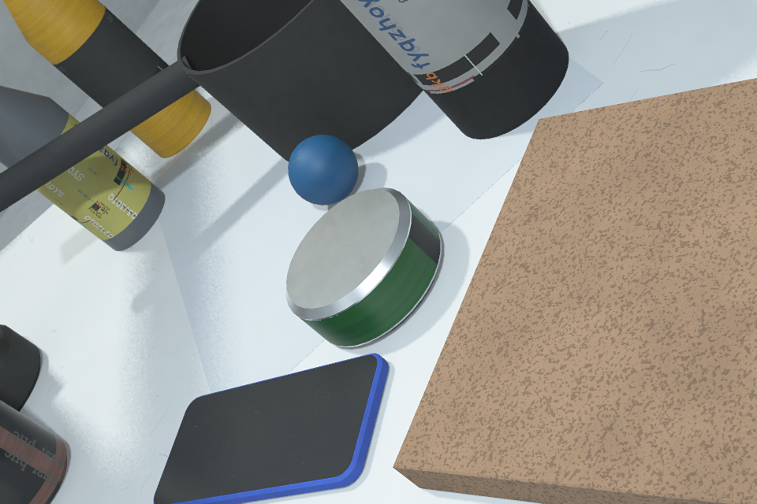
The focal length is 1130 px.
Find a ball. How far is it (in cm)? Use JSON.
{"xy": [322, 169], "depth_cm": 66.4}
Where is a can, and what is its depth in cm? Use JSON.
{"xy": [363, 267], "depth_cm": 56.8}
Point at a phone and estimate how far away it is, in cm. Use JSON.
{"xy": [276, 435], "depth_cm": 57.8}
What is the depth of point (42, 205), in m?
3.408
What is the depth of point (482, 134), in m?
0.629
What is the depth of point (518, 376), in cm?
47.1
